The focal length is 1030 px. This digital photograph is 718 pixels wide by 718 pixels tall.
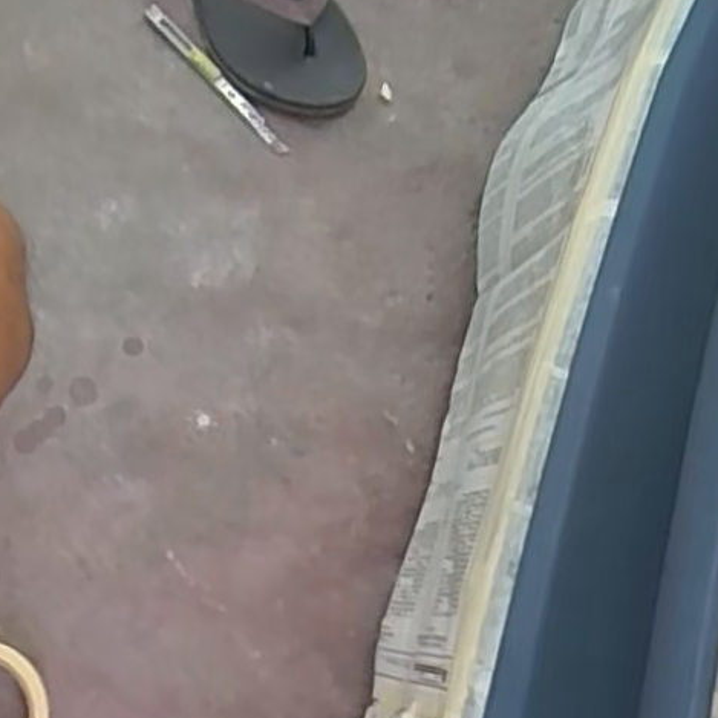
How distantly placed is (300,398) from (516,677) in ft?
0.949

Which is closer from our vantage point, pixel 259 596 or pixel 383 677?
pixel 383 677

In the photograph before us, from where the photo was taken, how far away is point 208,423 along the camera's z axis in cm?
68.7

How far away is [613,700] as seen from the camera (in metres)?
0.442

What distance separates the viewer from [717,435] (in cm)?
35.0

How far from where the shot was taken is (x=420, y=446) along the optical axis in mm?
708

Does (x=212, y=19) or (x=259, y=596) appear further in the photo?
(x=212, y=19)

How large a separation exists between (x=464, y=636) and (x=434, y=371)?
266 mm

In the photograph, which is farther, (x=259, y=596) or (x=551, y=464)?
(x=259, y=596)

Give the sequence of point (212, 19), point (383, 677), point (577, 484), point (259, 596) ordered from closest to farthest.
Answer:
point (577, 484)
point (383, 677)
point (259, 596)
point (212, 19)

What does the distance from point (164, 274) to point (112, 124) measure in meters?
0.120

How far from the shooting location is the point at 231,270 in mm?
722

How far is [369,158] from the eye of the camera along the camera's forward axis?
2.532 feet

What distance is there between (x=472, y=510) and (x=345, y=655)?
17.3 cm

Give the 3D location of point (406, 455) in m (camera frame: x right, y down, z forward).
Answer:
(0.030, 0.065, 0.704)

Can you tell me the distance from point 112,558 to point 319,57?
15.14 inches

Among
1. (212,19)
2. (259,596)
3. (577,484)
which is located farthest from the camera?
(212,19)

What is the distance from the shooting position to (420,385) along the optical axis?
723 mm

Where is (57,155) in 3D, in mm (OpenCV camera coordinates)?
(-212, -144, 710)

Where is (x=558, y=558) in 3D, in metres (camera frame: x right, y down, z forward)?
(0.088, 0.090, 0.480)

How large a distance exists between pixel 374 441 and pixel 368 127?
239mm

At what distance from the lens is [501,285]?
66.0 cm

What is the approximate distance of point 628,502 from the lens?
471 mm
